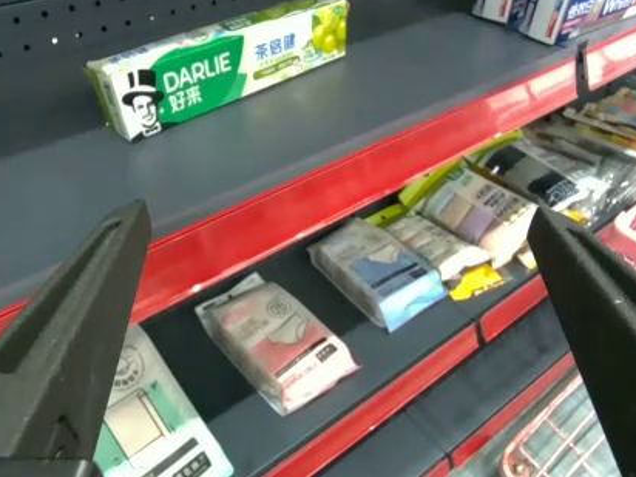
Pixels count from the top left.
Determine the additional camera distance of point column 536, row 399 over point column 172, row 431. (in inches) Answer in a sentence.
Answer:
The additional distance from the camera to point column 536, row 399, beyond point column 172, row 431, is 22.8 inches.
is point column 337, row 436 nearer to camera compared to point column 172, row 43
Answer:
nope
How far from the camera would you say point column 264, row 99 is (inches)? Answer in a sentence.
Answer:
The distance from the camera to point column 264, row 99 comes out to 16.2 inches.
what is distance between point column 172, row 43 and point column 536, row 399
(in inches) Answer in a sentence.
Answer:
The actual distance between point column 172, row 43 and point column 536, row 399 is close to 43.9 inches.
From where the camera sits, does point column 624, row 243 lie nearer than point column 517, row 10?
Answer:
nope
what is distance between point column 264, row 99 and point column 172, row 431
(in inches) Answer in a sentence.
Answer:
Measured point to point, point column 264, row 99 and point column 172, row 431 are 15.5 inches apart.
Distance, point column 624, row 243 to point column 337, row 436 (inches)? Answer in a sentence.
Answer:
Going straight from point column 624, row 243 to point column 337, row 436 covers 16.9 inches.
